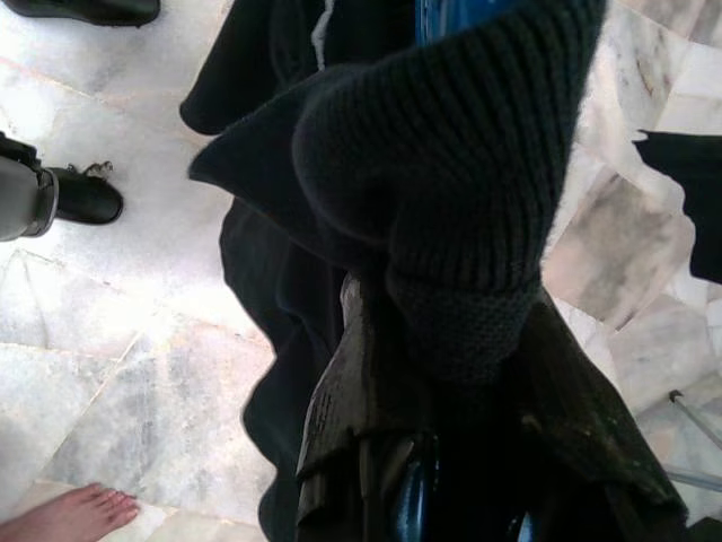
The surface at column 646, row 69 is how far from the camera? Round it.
0.97 meters.
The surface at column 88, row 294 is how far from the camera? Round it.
0.69 meters.
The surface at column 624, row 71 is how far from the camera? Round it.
0.95 meters.
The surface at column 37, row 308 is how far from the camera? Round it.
0.67 meters.
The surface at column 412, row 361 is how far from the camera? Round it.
0.06 meters.
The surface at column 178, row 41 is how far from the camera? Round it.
0.67 meters.
